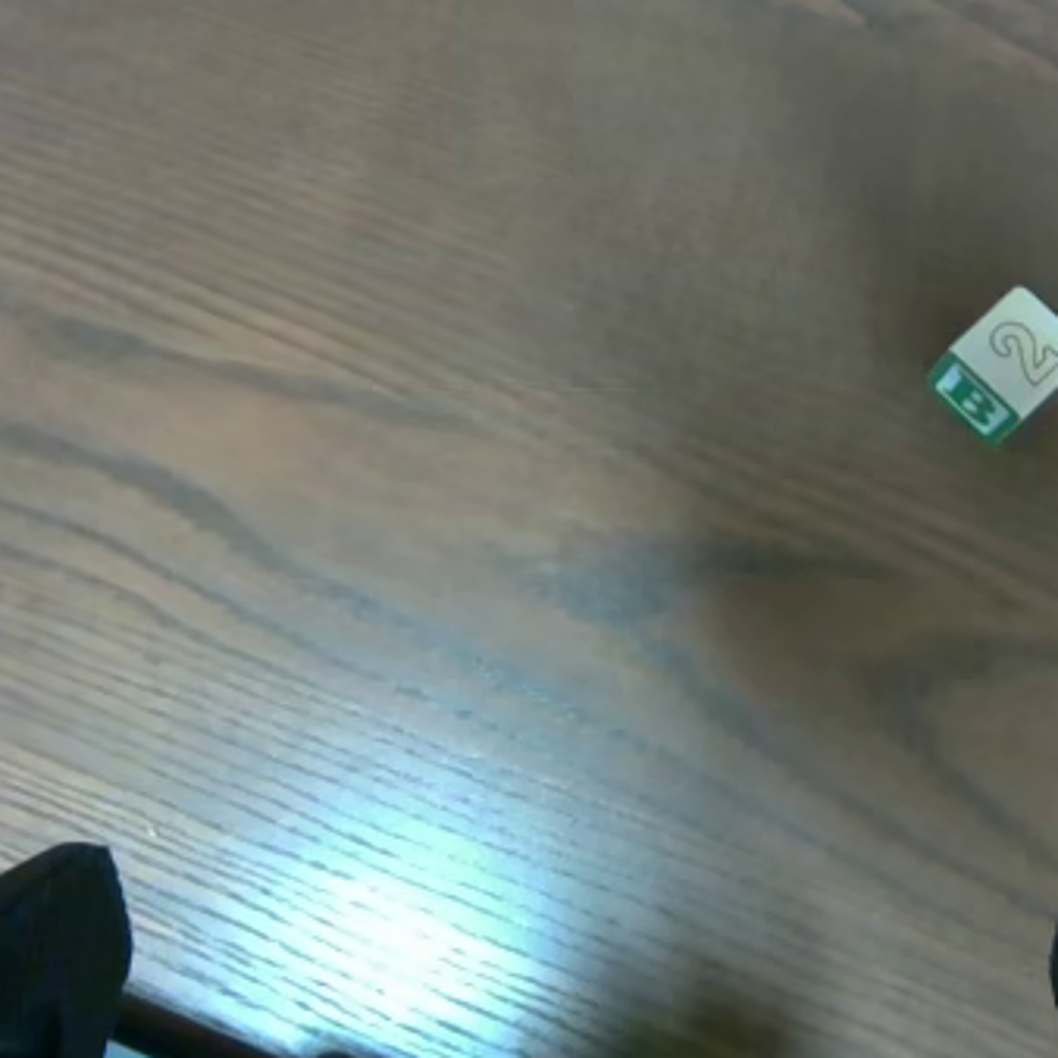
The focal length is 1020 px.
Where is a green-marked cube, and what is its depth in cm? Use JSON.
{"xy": [1022, 352], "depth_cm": 29.6}
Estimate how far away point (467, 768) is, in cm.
31.4
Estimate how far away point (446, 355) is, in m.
0.338
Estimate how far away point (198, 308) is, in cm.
34.6
